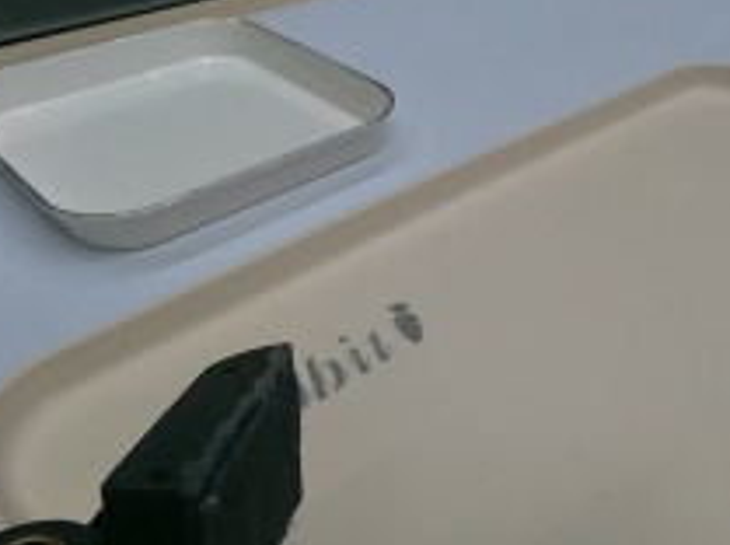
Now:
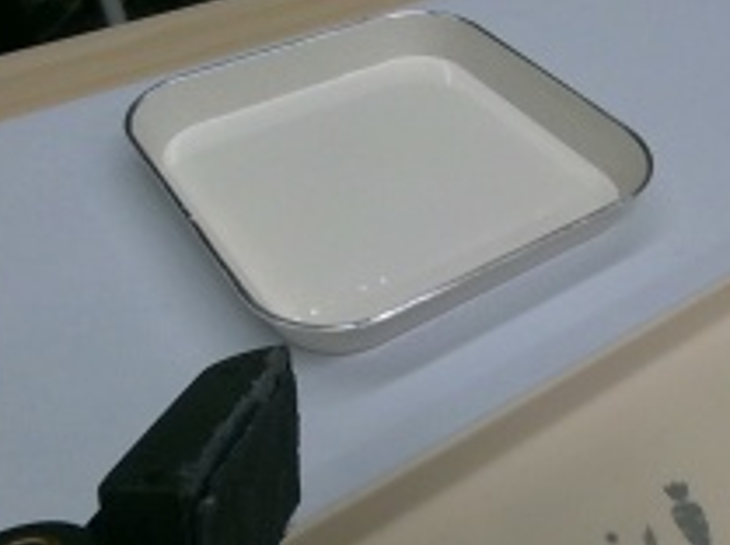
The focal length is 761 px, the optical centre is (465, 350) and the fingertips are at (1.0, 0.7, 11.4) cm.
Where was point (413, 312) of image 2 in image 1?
[189, 205]
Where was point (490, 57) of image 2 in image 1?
[269, 48]
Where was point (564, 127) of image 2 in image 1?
[327, 89]
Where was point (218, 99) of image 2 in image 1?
[32, 89]
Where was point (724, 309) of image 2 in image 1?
[448, 194]
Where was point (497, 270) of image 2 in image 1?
[264, 174]
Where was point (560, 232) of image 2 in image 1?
[317, 145]
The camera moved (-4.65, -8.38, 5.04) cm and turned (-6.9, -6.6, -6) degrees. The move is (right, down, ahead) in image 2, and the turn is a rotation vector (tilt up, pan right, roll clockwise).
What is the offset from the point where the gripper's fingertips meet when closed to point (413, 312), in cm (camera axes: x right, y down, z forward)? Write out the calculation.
Match in image 1: (189, 205)
Lens distortion: small
With the camera's turn undone = (189, 205) rotated by (6.9, 6.6, 6) degrees = (299, 90)
Disparity in y = 90 - 312 = -222 px
Pixels from centre = 90 - 350 = -260 px
Depth = (focal length · move down - pixels from centre · move ahead) / disparity = (761 · (-8.38) - (-260) · 5.04) / (-222) = (-6377.18 - (-1310.4)) / (-222) = -5066.78 / (-222) = 22.8 cm
Right of the camera = (x - centre x) · depth / focal length = (413 - 465) · 22.8 / 761 = -1.6 cm
Down from the camera = (y - centre y) · depth / focal length = (312 - 350) · 22.8 / 761 = -1.1 cm
Offset = (right, down, depth) - fingertips = (-1.6, -1.1, 22.8) - (1.0, 0.7, 11.4) = (-2.6, -1.8, 11.4) cm
Between the fingers? no
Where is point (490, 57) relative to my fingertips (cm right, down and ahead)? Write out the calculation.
Match in image 1: (269, 48)
Lens distortion: small
With the camera's turn undone = (269, 48) rotated by (6.9, 6.6, 6) degrees = (390, -72)
Disparity in y = -72 - 57 = -129 px
Pixels from centre = -72 - 350 = -422 px
Depth = (focal length · move down - pixels from centre · move ahead) / disparity = (761 · (-8.38) - (-422) · 5.04) / (-129) = (-6377.18 - (-2126.88)) / (-129) = -4250.3 / (-129) = 32.9 cm
Right of the camera = (x - centre x) · depth / focal length = (490 - 465) · 32.9 / 761 = 1.1 cm
Down from the camera = (y - centre y) · depth / focal length = (57 - 350) · 32.9 / 761 = -12.7 cm
Offset = (right, down, depth) - fingertips = (1.1, -12.7, 32.9) - (1.0, 0.7, 11.4) = (0.1, -13.4, 21.5) cm
Between the fingers? no
